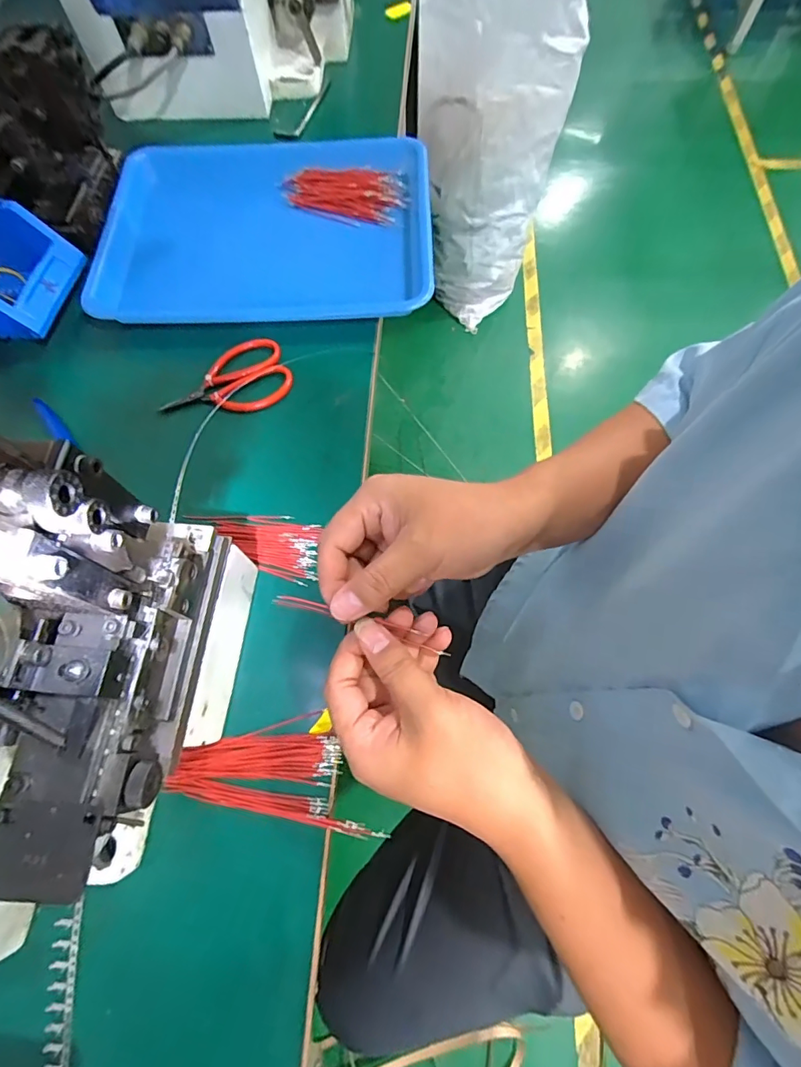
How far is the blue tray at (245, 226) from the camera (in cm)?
49.1
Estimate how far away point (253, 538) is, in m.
0.373
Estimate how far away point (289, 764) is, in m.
0.312
